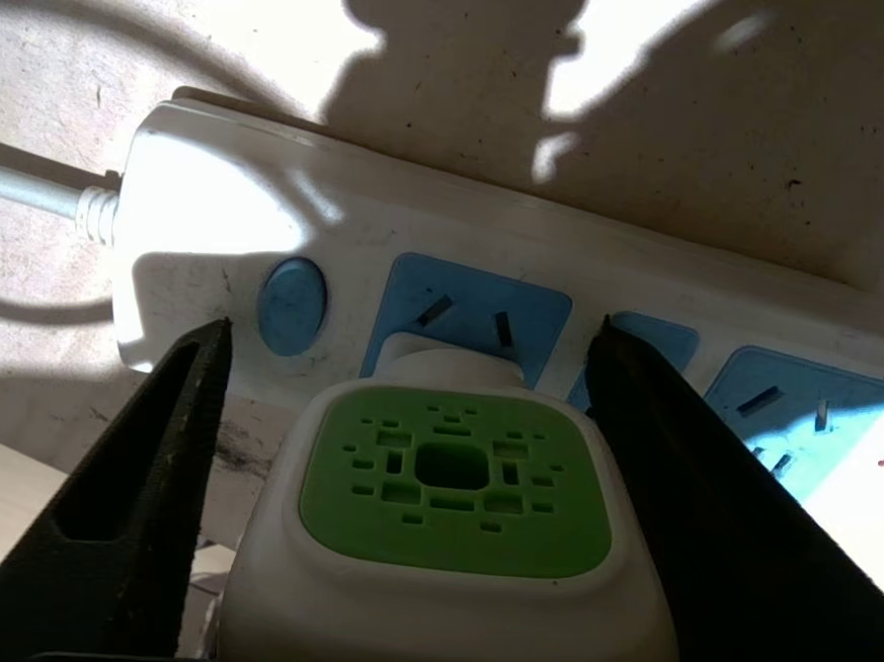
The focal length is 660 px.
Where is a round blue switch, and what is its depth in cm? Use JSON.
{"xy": [291, 297], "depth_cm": 12.7}
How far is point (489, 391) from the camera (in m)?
0.097
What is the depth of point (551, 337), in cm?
12.8
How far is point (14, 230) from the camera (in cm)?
15.6
